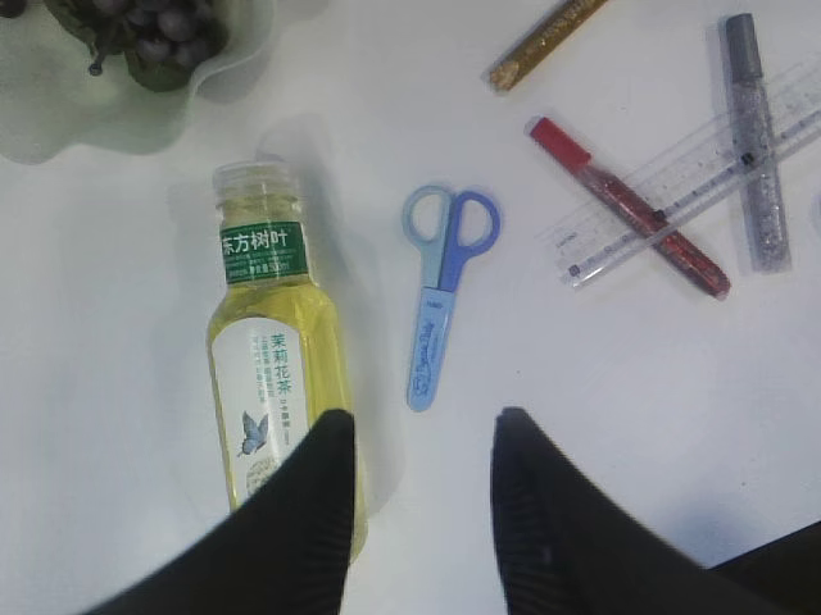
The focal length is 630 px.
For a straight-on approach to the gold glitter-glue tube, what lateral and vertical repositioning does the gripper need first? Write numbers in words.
Right: seven centimetres and up: eight centimetres
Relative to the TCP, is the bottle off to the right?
Nope
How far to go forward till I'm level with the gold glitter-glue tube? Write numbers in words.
Twenty-six centimetres
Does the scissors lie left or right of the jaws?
Right
